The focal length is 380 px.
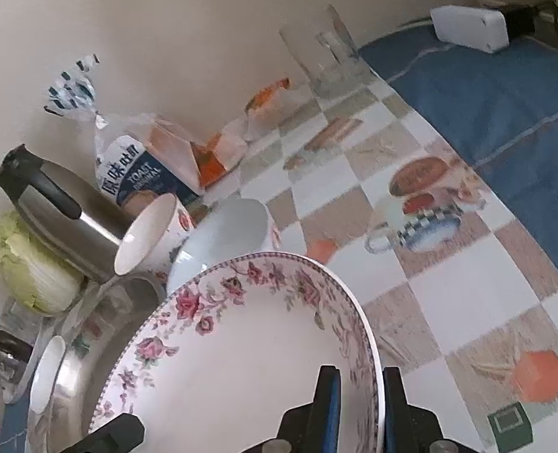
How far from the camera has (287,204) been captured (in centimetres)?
38.2

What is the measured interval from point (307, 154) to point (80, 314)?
0.488 metres

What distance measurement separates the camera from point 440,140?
30.6 centimetres

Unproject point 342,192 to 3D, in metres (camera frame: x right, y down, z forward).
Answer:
(0.058, -0.032, 0.342)

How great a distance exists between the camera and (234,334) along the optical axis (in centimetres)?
18.8

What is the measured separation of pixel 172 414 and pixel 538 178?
28.5cm

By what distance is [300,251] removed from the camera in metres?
0.325

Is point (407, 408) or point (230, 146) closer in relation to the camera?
point (407, 408)

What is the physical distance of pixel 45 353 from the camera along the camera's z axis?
44.5cm

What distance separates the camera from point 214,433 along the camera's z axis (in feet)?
0.519

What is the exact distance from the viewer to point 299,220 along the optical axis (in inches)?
13.93

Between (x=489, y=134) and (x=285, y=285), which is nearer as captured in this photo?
(x=285, y=285)

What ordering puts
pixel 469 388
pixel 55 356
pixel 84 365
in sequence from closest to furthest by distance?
pixel 469 388 → pixel 84 365 → pixel 55 356

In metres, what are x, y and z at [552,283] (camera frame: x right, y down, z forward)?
(0.156, 0.029, 0.171)

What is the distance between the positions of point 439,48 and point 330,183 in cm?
25.1

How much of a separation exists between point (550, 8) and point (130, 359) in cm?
57.7

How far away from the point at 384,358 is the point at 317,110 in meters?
0.368

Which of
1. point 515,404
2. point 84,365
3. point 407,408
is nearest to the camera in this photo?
point 407,408

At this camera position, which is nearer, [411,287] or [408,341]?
[408,341]

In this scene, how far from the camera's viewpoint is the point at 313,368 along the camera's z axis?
14.4 centimetres

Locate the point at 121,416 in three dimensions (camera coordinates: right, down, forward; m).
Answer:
(-0.089, 0.096, 0.168)

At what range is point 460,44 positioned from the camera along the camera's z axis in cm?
39.8

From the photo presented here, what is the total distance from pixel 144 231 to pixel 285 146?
209 mm
